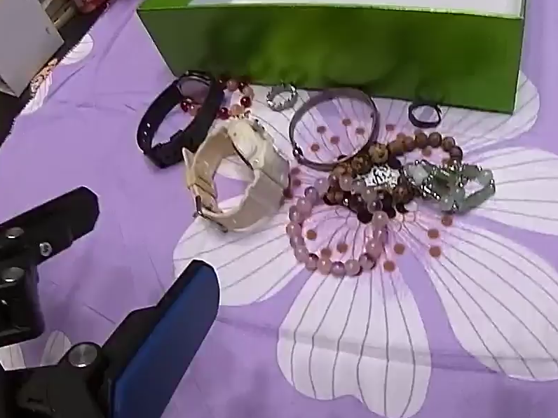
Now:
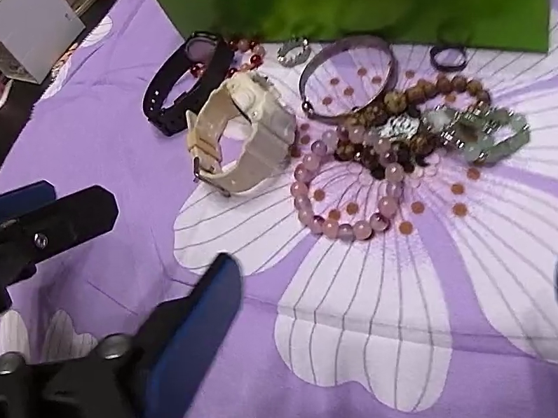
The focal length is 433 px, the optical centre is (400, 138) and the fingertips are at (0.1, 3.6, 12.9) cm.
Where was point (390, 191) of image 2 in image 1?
[377, 234]
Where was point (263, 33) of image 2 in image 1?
[250, 74]
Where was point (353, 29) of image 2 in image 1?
[339, 80]
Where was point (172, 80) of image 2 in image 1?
[162, 113]
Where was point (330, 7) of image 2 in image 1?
[316, 57]
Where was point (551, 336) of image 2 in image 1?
[512, 356]
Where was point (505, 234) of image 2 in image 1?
[473, 273]
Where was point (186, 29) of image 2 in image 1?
[178, 66]
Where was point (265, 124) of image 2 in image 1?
[266, 172]
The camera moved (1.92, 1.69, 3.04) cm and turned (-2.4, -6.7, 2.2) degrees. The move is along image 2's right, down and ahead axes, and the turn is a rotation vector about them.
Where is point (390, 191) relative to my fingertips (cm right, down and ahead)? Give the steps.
In image 1: (377, 234)
Lens distortion: small
Corrected for the turn = (377, 234) rotated by (2.4, 6.7, -2.2) degrees = (431, 215)
Parallax in x = 431 - 390 = 41 px
Pixels from centre = 431 - 400 = 31 px
Depth = (focal length × move right - pixels from centre × move ahead) / parallax = (433 × 1.92 - 31 × 3.04) / 41 = (831.36 - 94.24) / 41 = 737.12 / 41 = 18.0 cm
Right of the camera = (x - centre x) × depth / focal length = (390 - 400) × 18.0 / 433 = -0.4 cm
Down from the camera = (y - centre y) × depth / focal length = (191 - 138) × 18.0 / 433 = 2.2 cm
Offset = (right, down, depth) - fingertips = (-0.4, 2.2, 18.0) - (0.1, 3.6, 12.9) = (-0.5, -1.4, 5.1) cm
Would the fingertips close on that exact spot? no
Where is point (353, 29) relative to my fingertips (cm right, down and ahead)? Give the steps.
In image 1: (339, 80)
Lens distortion: too large to triangulate
Depth by eye ≈ 25.2 cm
Right of the camera ≈ -2.8 cm
Down from the camera ≈ -6.6 cm
Offset = (right, down, depth) - fingertips = (-2.8, -6.6, 25.2) - (0.1, 3.6, 12.9) = (-2.9, -10.2, 12.3) cm
Would the fingertips close on that exact spot? no
